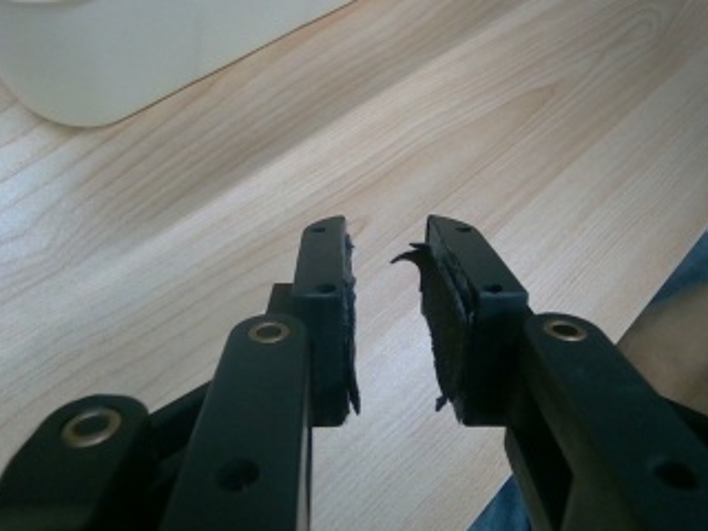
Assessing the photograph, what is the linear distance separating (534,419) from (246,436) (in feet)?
0.151

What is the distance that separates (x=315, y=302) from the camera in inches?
3.19

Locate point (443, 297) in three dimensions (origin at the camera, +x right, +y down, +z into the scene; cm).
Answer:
(1.7, 0.6, 9.3)

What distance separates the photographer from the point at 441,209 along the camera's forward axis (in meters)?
0.223

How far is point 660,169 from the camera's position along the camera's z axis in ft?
0.916

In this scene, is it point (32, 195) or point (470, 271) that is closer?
point (470, 271)

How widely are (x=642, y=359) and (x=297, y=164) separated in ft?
0.725

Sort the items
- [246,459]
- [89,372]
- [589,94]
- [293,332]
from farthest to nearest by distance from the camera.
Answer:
[589,94] > [89,372] > [293,332] > [246,459]

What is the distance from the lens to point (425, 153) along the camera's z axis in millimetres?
227

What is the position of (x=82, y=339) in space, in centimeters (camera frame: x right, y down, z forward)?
(-9.3, 2.5, 16.3)

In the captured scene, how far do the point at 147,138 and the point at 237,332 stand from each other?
0.139m

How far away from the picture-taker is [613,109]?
27.7cm

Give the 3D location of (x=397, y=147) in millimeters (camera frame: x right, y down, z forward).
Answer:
(20, -55, 222)

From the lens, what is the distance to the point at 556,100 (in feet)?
0.863

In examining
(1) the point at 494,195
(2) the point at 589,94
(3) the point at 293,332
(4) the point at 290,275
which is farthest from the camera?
(2) the point at 589,94

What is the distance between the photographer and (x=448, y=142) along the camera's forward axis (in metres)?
0.233

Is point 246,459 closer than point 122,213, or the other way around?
point 246,459

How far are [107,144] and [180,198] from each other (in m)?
0.033

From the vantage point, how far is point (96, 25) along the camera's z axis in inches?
5.03

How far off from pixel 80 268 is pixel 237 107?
0.291 feet

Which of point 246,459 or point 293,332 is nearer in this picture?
point 246,459

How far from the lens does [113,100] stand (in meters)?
0.165

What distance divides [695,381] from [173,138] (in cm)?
29.3
